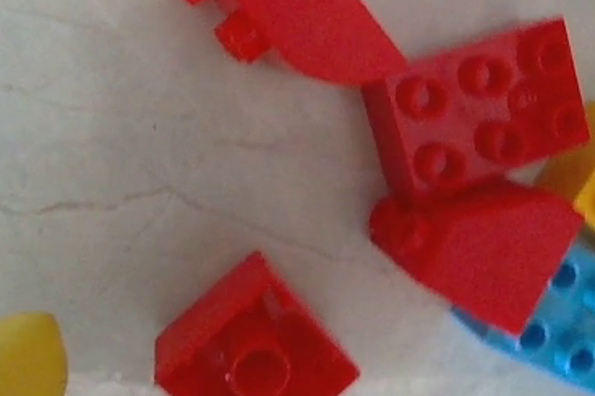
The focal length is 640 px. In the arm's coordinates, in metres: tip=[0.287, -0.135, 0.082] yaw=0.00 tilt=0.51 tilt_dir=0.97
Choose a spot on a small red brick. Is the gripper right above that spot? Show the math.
Small red brick: pixel (256, 382)
Going straight down, the gripper lands at: (268, 255)
Gap right in the image: about -0.005 m
Gap up in the image: about -0.025 m
Image right, in the arm's axes = (cos(yaw), sin(yaw)) = (cos(0.00), sin(0.00)) = (1.000, 0.000)
Image up, in the arm's axes = (-sin(yaw), cos(yaw)) = (0.000, 1.000)
Move = gap right * image right + gap up * image up = -0.005 * (1.000, 0.000) + (-0.025) * (0.000, 1.000) = (-0.005, -0.025) m
Goal = tip + move = (0.287, -0.135) + (-0.005, -0.025) = (0.282, -0.160) m
Distance to move = sqrt((-0.005)^2 + (-0.025)^2) = 0.025 m
Lined up (within 0.02 m)? 0.025 >= 0.02, so no
